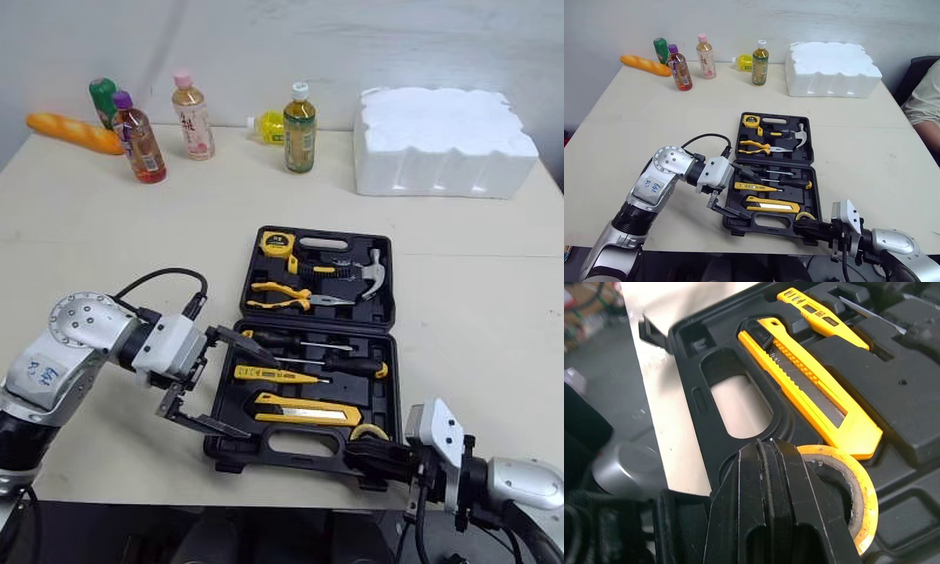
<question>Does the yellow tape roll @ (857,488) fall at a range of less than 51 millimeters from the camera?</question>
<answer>no</answer>
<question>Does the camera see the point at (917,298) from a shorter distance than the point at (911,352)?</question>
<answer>no</answer>
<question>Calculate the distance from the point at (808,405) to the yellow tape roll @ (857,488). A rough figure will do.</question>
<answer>roughly 45 millimeters</answer>
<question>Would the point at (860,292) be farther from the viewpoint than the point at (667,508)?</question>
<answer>yes</answer>
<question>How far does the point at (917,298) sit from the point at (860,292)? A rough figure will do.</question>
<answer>roughly 35 millimeters</answer>
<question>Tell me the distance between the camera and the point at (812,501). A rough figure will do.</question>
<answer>roughly 61 millimeters</answer>
